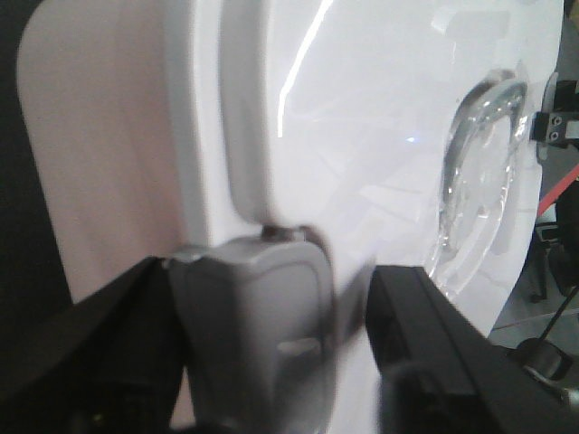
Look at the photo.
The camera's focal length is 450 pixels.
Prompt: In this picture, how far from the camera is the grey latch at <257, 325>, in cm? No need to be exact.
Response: 9 cm

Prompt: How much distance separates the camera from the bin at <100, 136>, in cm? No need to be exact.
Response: 10 cm

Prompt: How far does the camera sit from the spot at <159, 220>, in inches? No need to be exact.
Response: 4 in

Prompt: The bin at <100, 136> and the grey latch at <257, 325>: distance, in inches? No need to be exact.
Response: 2 in

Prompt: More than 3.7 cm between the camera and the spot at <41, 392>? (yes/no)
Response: Yes

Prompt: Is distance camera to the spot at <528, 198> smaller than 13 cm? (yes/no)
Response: No

